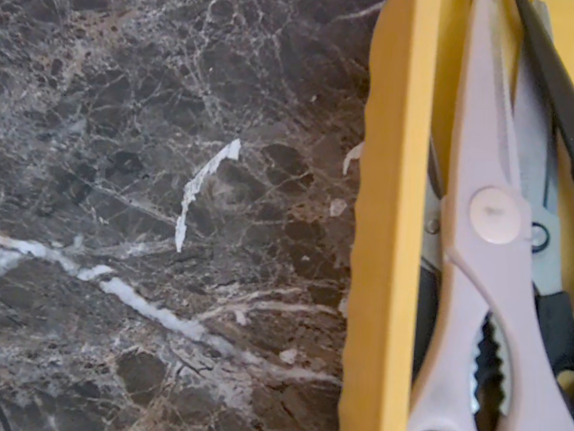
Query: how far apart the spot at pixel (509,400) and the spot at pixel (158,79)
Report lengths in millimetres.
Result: I get 145 millimetres.
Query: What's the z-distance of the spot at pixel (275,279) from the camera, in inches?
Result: That's 6.9 inches.
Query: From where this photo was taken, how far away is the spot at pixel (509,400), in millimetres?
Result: It's roughly 153 millimetres from the lens.
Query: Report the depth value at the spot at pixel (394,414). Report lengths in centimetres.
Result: The camera is 10.9 centimetres from the spot at pixel (394,414).
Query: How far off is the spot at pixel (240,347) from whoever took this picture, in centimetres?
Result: Roughly 16.9 centimetres.
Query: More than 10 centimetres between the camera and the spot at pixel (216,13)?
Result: Yes.
